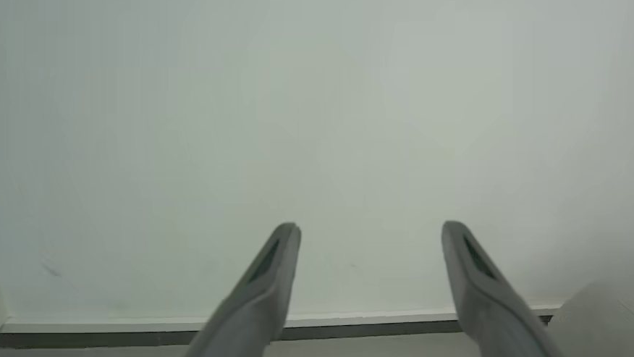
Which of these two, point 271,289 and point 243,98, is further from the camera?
point 243,98

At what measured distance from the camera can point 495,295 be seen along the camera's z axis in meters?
0.07

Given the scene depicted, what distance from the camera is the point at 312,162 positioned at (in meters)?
0.62

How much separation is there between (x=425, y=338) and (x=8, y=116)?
87.5 cm

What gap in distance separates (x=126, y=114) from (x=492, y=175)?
0.64m

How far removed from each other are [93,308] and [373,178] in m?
0.58

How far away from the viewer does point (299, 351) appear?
0.74m

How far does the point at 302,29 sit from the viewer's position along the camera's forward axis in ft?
1.78

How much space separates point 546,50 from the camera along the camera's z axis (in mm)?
570

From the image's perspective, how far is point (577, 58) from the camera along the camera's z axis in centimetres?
57.7

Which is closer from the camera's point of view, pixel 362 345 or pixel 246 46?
pixel 246 46

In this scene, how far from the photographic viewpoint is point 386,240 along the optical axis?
0.69m

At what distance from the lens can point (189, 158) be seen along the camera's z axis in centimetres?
60.0

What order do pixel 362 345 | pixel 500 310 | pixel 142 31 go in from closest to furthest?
pixel 500 310 → pixel 142 31 → pixel 362 345

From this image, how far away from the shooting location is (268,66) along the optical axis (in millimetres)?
558

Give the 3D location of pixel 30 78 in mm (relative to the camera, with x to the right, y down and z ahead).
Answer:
(-402, -140, 542)

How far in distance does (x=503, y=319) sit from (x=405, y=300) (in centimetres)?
74.6

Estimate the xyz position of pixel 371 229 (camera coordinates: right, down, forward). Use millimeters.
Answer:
(107, 100, 678)

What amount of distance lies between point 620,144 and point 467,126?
35.4cm

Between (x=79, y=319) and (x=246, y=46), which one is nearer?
(x=246, y=46)

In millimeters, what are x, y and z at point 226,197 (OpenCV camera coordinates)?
(-153, 33, 630)

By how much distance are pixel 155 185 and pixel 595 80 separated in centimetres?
79.9

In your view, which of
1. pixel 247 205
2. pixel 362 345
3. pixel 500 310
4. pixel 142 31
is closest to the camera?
pixel 500 310
